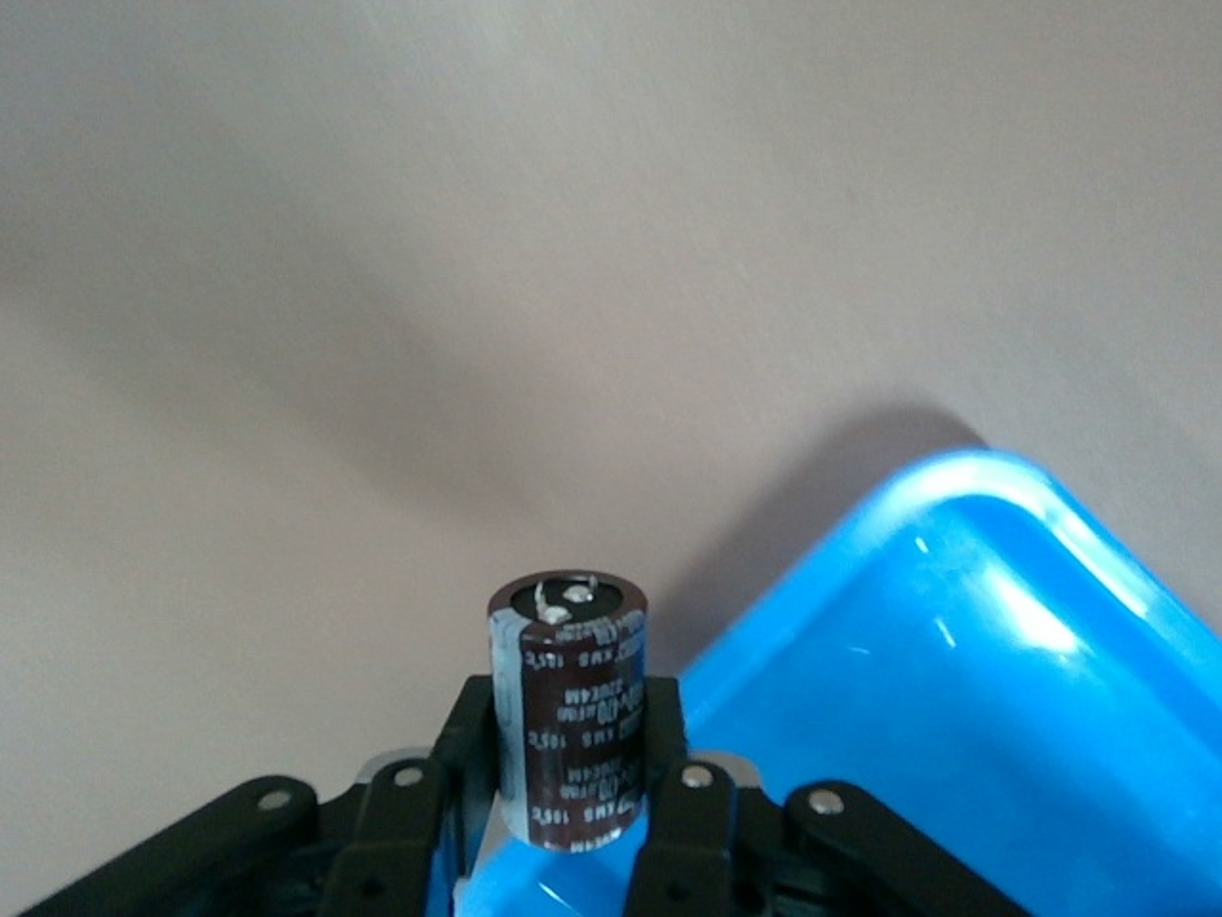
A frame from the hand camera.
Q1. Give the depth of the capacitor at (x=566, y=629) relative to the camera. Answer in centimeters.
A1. 13cm

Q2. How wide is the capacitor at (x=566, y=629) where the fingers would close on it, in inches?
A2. 1in

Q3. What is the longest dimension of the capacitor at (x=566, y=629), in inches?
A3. 2in

